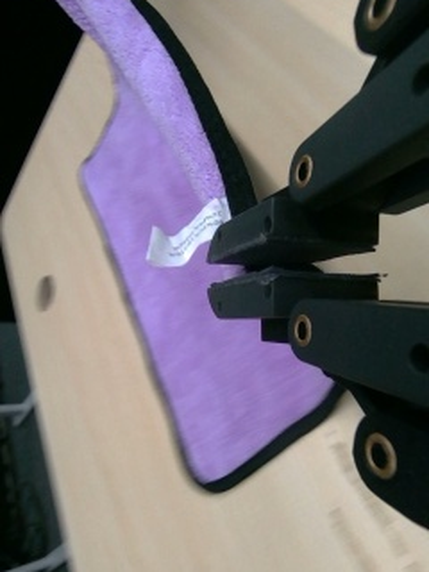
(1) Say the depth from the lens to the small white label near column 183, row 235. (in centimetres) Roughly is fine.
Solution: Roughly 33 centimetres.
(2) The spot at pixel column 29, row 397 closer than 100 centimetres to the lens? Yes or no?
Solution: No.
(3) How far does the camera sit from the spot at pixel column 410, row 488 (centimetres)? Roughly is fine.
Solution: Roughly 5 centimetres.
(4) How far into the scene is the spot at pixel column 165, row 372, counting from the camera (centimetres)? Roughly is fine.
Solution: Roughly 33 centimetres.
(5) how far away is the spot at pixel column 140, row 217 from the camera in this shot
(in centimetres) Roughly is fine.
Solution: Roughly 38 centimetres.
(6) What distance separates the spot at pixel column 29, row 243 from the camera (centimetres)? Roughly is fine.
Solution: Roughly 58 centimetres.
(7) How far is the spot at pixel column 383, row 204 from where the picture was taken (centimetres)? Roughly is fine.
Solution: Roughly 8 centimetres.
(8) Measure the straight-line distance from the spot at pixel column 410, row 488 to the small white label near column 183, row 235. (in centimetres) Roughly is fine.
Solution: Roughly 30 centimetres.
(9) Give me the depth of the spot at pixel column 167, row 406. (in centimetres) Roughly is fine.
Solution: Roughly 32 centimetres.
